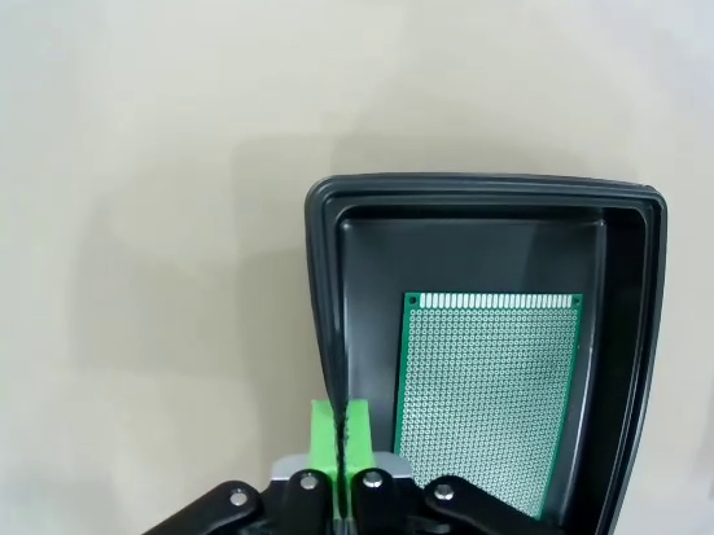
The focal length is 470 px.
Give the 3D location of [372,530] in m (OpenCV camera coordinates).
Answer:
(0.004, 0.054, 0.086)

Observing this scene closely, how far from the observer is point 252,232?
17.6 centimetres

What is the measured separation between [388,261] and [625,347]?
0.10 metres

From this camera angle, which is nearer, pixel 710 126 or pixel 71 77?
pixel 71 77

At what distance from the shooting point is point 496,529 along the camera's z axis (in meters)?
0.09

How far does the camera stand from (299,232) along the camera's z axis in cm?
17.8

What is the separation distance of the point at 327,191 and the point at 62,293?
5.11 inches

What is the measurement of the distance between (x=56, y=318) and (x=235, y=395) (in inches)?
3.44

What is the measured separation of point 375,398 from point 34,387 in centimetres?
15.8

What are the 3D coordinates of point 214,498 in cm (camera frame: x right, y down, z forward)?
(-3.3, 5.3, 9.5)

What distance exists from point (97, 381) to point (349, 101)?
0.16 metres

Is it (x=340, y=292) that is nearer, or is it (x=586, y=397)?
(x=340, y=292)

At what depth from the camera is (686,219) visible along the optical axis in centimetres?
19.0

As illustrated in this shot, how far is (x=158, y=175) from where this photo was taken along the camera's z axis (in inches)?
6.72

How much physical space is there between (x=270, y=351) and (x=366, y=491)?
0.09 meters

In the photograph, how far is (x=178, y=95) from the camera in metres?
0.17

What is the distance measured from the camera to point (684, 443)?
0.679 feet

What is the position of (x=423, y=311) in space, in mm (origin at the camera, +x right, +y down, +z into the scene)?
(23, 16, 164)

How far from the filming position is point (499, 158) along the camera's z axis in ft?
0.59

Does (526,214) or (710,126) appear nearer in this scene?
(526,214)

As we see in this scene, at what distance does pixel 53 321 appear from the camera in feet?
0.57
